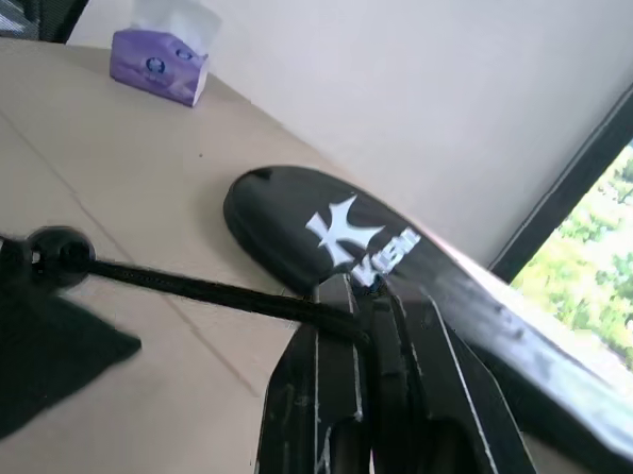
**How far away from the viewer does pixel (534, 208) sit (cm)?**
88.8 cm

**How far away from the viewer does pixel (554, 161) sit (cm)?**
84.4 cm

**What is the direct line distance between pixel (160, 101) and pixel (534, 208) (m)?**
0.759 m

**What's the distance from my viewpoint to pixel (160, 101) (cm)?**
57.9 cm

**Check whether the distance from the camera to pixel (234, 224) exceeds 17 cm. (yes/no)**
Yes

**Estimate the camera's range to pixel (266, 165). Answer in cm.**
56.5 cm

